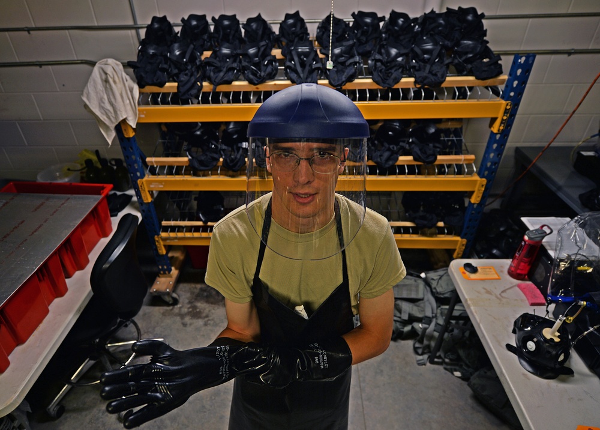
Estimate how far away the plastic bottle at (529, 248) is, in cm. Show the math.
Edges: (544, 224), (514, 279)
Actual size: about 32.3 cm
Size in the image = sqrt((544 - 514)^2 + (279 - 224)^2) = 63 px
Focal length: about 360 px
Depth = focal length * actual size / size in the image = 360 * 32.3 / 63 = 184.6 cm
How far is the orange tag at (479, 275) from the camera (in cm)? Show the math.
Edges: (461, 274), (497, 273)
Actual size: about 20.0 cm
Size in the image = sqrt((497 - 461)^2 + (274 - 273)^2) = 36 px
Depth = focal length * actual size / size in the image = 360 * 20.0 / 36 = 200.0 cm
